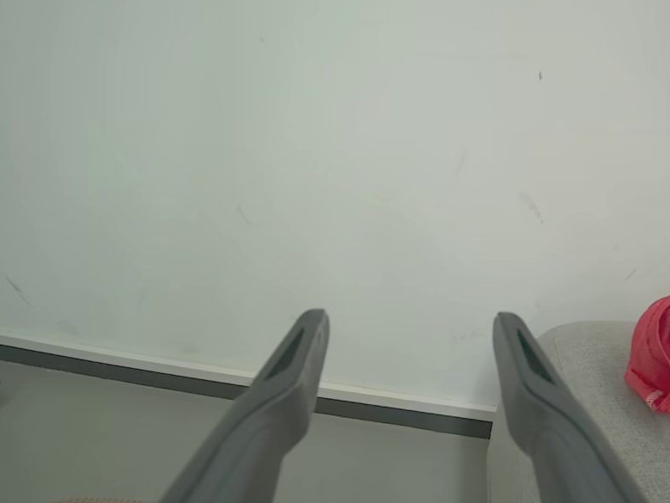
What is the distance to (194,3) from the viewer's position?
23.73 inches

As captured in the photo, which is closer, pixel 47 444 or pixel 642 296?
pixel 642 296

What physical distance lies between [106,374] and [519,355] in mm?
975

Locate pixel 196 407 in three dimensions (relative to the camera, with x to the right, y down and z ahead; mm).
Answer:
(-260, 294, 819)

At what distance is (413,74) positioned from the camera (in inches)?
21.56

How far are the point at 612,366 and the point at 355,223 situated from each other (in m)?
0.399

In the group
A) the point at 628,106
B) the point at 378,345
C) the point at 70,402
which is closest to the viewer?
the point at 628,106

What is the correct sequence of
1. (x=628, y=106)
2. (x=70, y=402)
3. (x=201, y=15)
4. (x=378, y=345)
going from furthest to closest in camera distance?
(x=70, y=402), (x=378, y=345), (x=201, y=15), (x=628, y=106)

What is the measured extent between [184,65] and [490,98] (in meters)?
0.414

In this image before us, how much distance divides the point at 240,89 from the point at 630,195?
546mm

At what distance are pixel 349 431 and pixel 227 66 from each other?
60.5 centimetres

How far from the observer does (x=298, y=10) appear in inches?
22.31

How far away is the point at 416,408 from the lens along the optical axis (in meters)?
0.714

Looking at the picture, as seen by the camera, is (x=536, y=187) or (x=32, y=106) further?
(x=32, y=106)

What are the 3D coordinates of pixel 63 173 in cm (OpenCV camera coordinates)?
(-42.6, -12.1, 75.7)

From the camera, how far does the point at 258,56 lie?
1.970ft

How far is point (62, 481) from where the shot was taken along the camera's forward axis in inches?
26.59

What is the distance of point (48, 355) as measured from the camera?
36.10 inches

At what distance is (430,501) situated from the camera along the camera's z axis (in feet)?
1.959

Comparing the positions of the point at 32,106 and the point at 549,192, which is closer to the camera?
the point at 549,192

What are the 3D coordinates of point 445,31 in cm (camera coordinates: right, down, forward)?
(13.4, -26.8, 52.1)

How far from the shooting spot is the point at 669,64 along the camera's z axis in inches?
17.66

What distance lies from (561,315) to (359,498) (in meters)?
0.422
